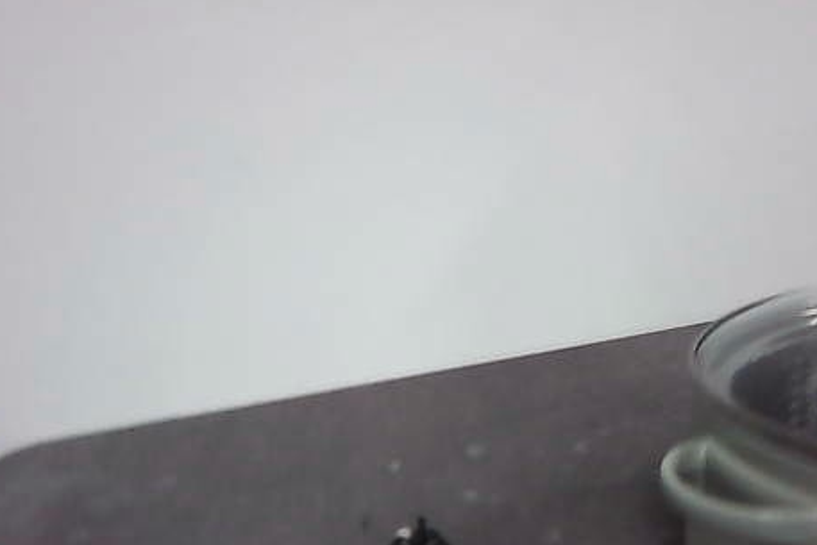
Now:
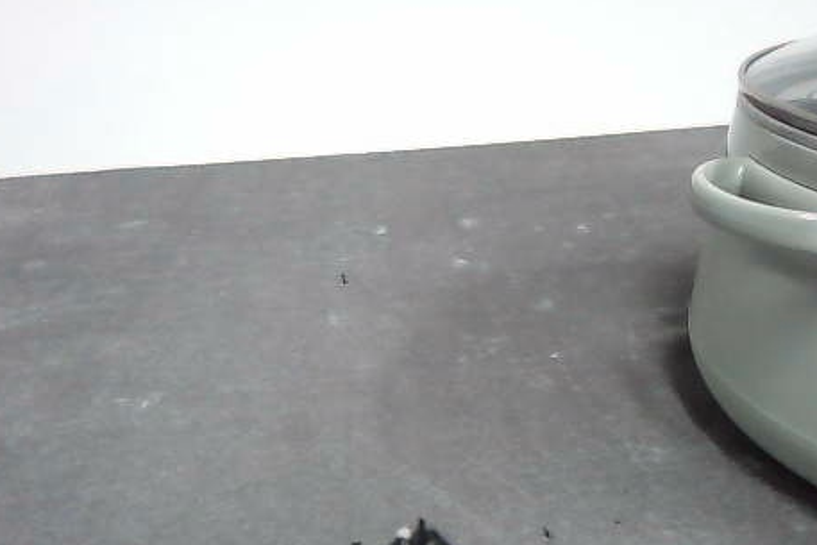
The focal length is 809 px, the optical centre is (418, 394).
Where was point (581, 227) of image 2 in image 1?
[580, 447]
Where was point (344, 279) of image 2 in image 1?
[365, 525]
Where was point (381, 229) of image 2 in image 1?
[395, 465]
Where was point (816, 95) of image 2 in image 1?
[760, 354]
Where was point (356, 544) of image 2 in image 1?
out of view
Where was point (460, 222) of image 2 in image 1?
[467, 451]
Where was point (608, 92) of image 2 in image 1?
[589, 306]
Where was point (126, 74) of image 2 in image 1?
[155, 339]
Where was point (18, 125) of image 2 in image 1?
[59, 393]
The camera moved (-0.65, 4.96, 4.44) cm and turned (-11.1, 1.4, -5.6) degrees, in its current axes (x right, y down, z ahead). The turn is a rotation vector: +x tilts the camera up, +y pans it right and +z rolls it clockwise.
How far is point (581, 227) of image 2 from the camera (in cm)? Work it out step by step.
Same point in image 1: (580, 447)
Lens distortion: small
With the camera's turn undone = (580, 447) rotated by (11.1, -1.4, 5.6) degrees = (562, 305)
Shift in y = 305 − 227 = 78 px
Pixels from centre = 305 − 394 = -89 px
Depth = (focal length × move down − pixels from centre × move ahead) / shift = (809 × 4.96 − (-89) × 4.44) / 78 = (4012.64 − (-395.16)) / 78 = 4407.8 / 78 = 56.5 cm
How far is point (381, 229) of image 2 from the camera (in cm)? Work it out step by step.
Same point in image 1: (395, 465)
Lens distortion: small
With the camera's turn undone = (395, 465) rotated by (11.1, -1.4, 5.6) degrees = (376, 304)
Shift in y = 304 − 229 = 75 px
Pixels from centre = 304 − 394 = -90 px
Depth = (focal length × move down − pixels from centre × move ahead) / shift = (809 × 4.96 − (-90) × 4.44) / 75 = (4012.64 − (-399.6)) / 75 = 4412.24 / 75 = 58.8 cm
